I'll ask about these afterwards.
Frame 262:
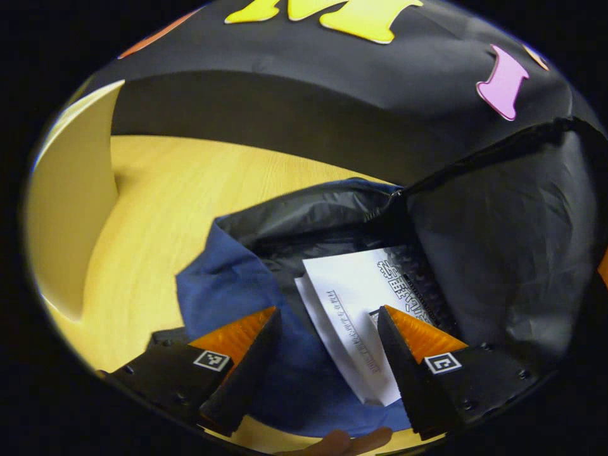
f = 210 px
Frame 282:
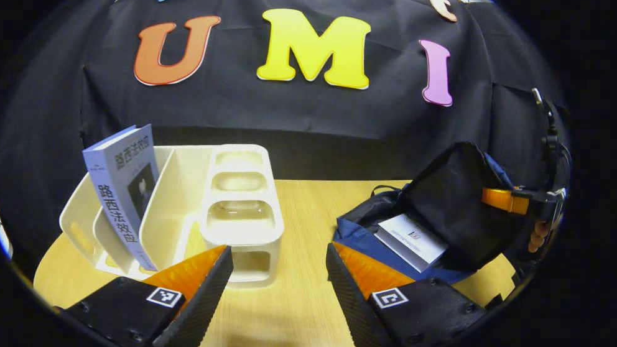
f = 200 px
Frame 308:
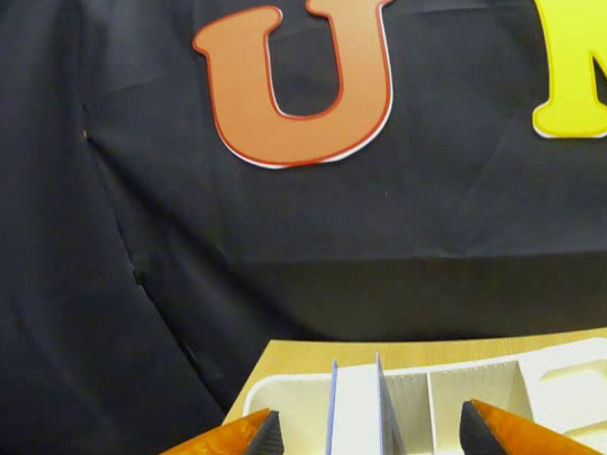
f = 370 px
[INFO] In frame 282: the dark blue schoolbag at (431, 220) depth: 34.1 cm.
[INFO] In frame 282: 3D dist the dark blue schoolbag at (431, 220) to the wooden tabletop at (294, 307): 31.5 cm.
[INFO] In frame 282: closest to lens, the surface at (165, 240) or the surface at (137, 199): The surface at (137, 199).
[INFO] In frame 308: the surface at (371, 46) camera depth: 39.0 cm.
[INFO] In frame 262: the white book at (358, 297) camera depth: 13.7 cm.
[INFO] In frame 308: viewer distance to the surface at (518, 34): 31.6 cm.
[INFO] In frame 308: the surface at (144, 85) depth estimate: 50.7 cm.
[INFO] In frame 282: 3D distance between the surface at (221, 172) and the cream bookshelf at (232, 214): 8.2 cm.
